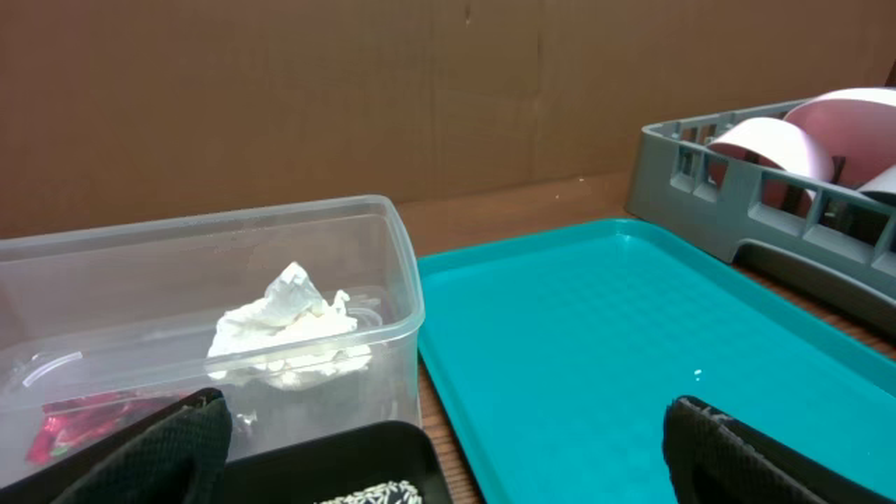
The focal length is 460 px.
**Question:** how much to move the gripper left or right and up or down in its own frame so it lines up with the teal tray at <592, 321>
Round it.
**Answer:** You'd move 12 cm right and 15 cm down.

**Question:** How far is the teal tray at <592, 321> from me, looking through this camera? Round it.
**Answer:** I'd say 38 cm.

